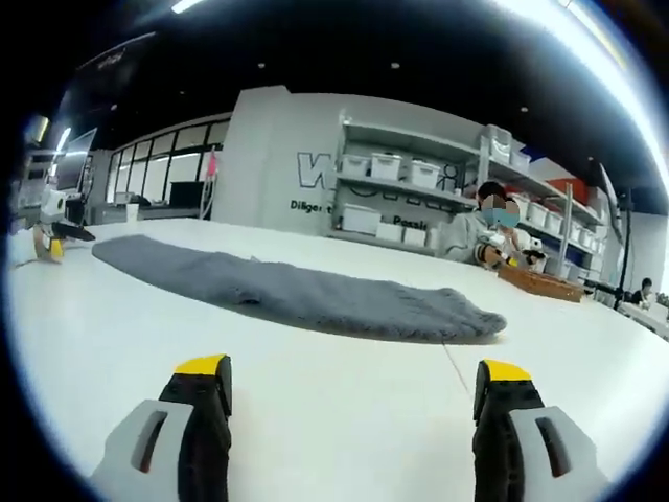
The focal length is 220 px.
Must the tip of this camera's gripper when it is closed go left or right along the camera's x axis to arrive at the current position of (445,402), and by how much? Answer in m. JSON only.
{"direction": "right", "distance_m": 0.061}

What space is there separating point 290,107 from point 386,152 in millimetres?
1476

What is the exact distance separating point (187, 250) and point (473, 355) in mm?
470

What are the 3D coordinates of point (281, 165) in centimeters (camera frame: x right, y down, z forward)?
(-83.6, -122.3, 258.8)

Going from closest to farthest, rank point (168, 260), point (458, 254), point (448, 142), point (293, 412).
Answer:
point (293, 412)
point (168, 260)
point (458, 254)
point (448, 142)

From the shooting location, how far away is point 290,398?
4.58 inches

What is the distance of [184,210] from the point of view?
2.36 metres

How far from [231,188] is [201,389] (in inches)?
120.02

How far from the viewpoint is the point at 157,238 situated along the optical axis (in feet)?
1.46

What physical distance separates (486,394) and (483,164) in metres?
2.40

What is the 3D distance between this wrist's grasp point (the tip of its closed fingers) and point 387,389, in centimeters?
4.3

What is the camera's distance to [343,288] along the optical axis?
0.31 m

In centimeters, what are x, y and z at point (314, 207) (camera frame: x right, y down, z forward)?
(-40.3, -65.8, 268.4)

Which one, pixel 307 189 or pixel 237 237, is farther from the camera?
pixel 307 189

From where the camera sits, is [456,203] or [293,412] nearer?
[293,412]

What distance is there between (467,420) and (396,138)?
2478mm

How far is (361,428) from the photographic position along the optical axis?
0.332ft

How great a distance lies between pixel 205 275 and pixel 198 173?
4252 millimetres

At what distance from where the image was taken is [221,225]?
3.072ft

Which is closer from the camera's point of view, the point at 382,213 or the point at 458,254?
the point at 458,254

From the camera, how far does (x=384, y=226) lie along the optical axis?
2.19 metres

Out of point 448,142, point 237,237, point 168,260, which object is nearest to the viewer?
point 168,260

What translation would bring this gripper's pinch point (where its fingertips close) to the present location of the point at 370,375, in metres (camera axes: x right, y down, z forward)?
(0.007, 0.033, 0.025)

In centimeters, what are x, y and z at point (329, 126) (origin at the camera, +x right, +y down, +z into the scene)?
(-21.7, -173.7, 247.9)

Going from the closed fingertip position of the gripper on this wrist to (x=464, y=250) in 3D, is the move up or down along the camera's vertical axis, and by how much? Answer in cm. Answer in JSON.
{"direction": "up", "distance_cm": 11.4}

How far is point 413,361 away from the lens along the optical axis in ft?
0.58

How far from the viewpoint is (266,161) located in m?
2.53
